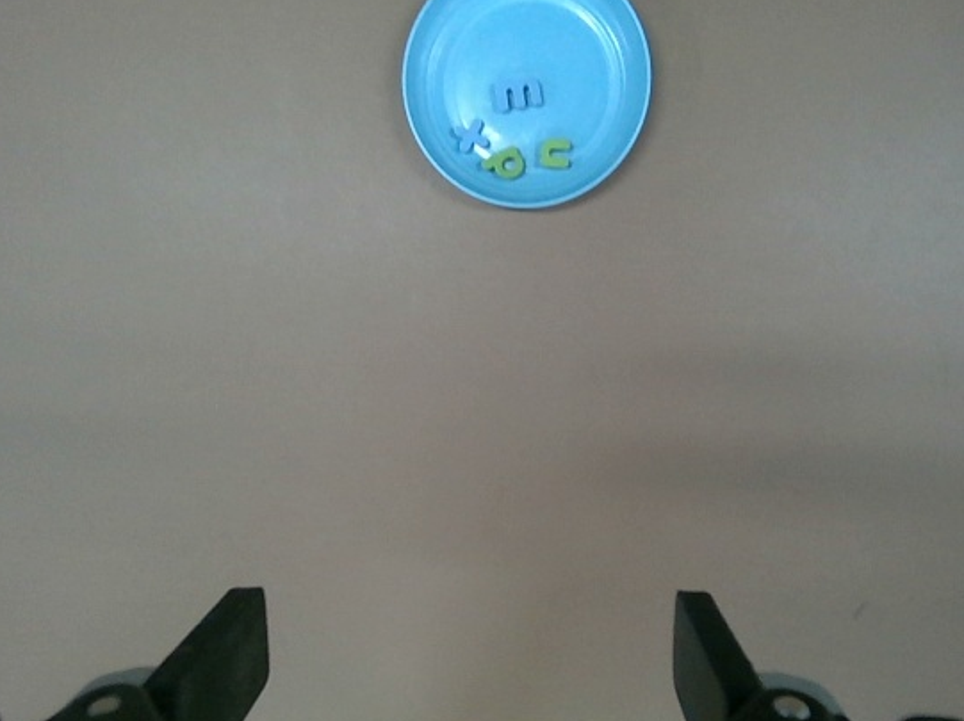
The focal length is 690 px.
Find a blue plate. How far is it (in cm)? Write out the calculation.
Location: (526, 77)
Edges: (403, 78), (651, 78)
Apparent span = 651 − 403 = 248 px
Actual span ≈ 19.9 cm
Depth = focal length × actual span ÷ apparent span = 690 × 19.9 ÷ 248 = 55.4 cm
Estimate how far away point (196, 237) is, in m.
0.60
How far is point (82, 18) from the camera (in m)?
0.58
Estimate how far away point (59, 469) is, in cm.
64.1
